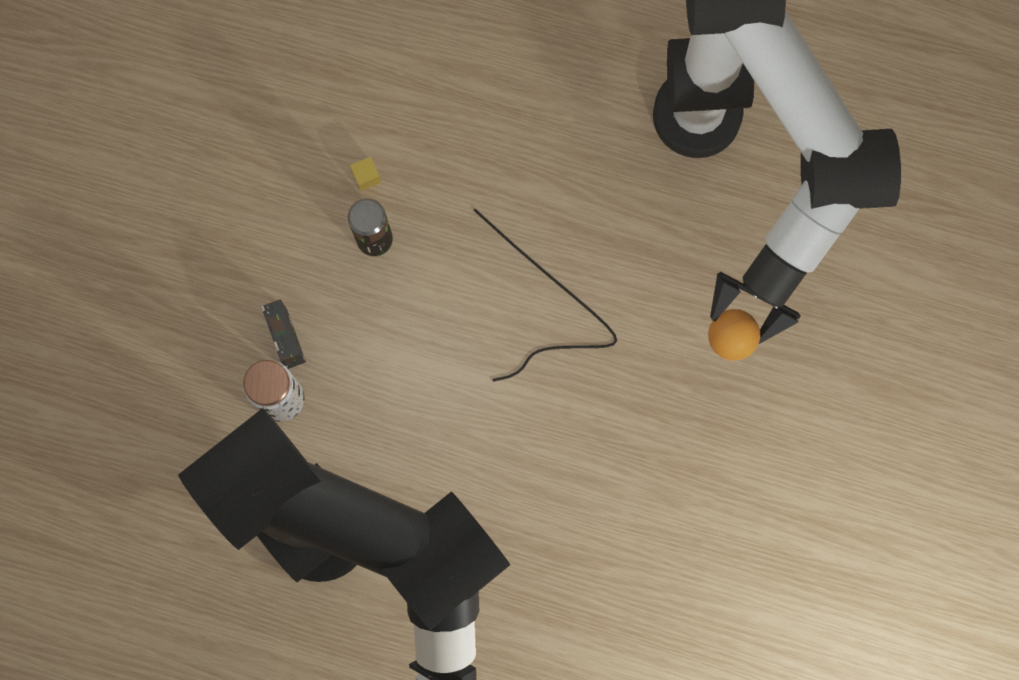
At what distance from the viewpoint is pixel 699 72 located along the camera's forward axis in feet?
7.503

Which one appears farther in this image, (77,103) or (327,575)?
(77,103)

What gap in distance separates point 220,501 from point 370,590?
0.609 metres

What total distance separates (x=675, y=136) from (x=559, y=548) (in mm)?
615

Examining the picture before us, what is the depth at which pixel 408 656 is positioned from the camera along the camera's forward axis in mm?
2426

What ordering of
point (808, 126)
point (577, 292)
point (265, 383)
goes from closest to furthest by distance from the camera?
point (808, 126) < point (265, 383) < point (577, 292)

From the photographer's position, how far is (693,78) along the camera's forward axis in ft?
7.617

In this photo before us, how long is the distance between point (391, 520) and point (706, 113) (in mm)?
819

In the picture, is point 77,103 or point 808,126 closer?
point 808,126

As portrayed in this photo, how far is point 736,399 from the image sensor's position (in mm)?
2487

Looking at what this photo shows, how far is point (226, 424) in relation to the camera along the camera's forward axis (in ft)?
8.162

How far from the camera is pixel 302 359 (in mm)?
2474

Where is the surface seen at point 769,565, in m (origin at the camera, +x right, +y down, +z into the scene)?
(0.364, 0.316, 2.443)

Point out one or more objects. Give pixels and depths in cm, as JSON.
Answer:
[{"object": "box", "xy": [283, 334], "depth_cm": 244.1}, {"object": "cube", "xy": [365, 173], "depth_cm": 252.0}]

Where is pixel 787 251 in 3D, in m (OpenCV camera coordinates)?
(0.351, -0.112, 2.197)

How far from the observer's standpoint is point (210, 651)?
2.430 meters

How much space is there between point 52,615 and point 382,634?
46.4 cm

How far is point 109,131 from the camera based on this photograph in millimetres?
2570
